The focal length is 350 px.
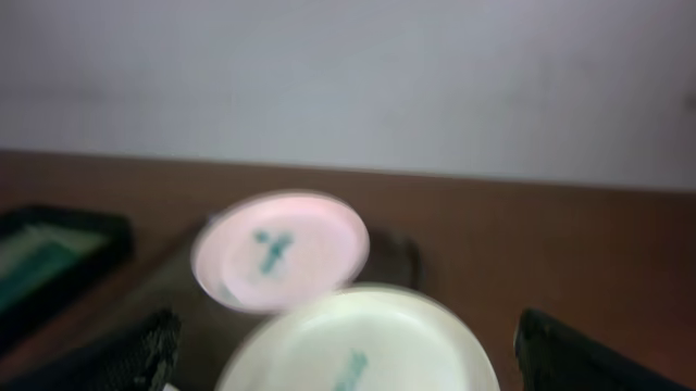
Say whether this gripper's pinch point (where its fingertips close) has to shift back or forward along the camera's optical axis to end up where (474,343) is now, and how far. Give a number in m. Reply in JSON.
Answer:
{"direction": "forward", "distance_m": 0.158}

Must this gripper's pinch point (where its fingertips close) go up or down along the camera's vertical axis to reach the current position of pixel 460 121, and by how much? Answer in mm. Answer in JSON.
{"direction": "up", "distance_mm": 156}

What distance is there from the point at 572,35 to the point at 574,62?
0.038 metres

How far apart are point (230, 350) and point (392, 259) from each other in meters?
0.200

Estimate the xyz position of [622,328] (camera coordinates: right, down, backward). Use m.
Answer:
(0.252, 0.122, -0.316)

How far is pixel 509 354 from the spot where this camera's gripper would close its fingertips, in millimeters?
262

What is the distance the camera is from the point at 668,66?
49.1 cm

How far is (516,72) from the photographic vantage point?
1.756ft

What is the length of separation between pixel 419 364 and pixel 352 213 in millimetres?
209

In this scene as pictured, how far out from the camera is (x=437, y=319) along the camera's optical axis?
0.281 m

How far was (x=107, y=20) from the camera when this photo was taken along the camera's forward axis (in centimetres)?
63.0

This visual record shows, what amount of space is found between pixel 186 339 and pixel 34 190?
1.659 feet

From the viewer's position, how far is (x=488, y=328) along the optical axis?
0.321 metres

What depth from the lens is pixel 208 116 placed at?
674mm

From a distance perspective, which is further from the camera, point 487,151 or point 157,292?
point 487,151

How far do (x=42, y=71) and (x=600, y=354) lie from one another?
3.138 ft

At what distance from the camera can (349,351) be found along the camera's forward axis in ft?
0.916

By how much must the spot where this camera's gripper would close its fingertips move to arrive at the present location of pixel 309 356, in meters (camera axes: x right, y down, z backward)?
(-0.028, 0.094, -0.184)

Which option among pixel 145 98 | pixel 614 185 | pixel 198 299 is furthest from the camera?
pixel 145 98

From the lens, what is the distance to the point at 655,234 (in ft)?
1.481

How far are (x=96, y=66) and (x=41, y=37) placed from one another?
115 mm

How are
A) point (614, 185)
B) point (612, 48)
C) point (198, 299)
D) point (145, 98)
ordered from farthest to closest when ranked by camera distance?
point (145, 98) > point (614, 185) > point (612, 48) > point (198, 299)

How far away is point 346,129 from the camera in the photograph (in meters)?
0.630

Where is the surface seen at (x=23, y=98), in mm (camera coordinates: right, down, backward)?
(-683, -204, -743)

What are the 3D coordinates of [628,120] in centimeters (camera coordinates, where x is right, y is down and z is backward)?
(43.0, -11.3, -53.0)

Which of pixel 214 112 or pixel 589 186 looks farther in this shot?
pixel 214 112

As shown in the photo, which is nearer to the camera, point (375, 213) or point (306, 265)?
point (306, 265)
